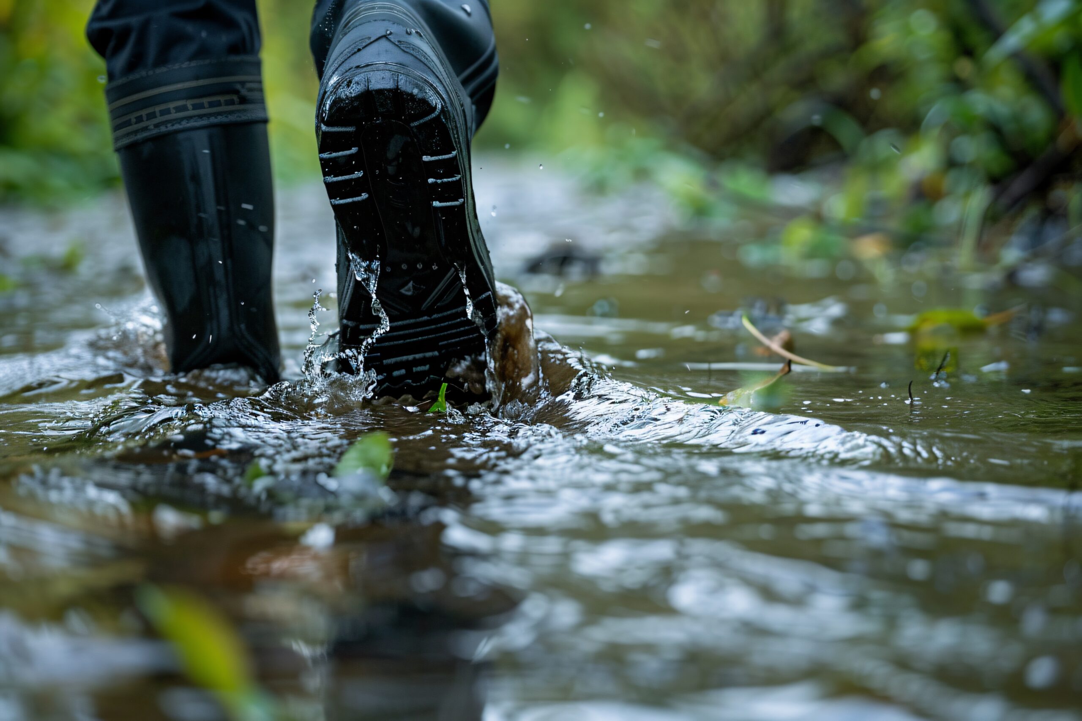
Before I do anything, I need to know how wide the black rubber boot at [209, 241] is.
Approximately 11.1 cm.

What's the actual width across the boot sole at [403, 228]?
Approximately 10.2 cm.

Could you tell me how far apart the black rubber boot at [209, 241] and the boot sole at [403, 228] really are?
Approximately 21.1 cm.

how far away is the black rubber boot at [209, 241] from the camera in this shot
Approximately 121.7 cm.

